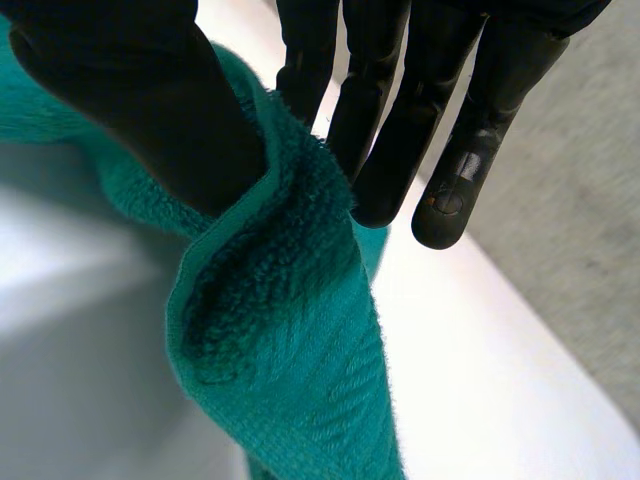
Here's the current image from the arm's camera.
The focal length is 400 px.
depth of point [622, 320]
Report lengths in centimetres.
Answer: The depth is 55.4 cm.
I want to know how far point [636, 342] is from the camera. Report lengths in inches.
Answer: It's 21.7 in away.
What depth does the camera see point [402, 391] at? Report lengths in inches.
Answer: The depth is 12.5 in.
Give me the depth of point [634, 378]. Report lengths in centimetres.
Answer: 56.1 cm, roughly.
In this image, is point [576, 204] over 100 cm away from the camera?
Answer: no
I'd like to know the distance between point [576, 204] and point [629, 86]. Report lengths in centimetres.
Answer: ~15.9 cm
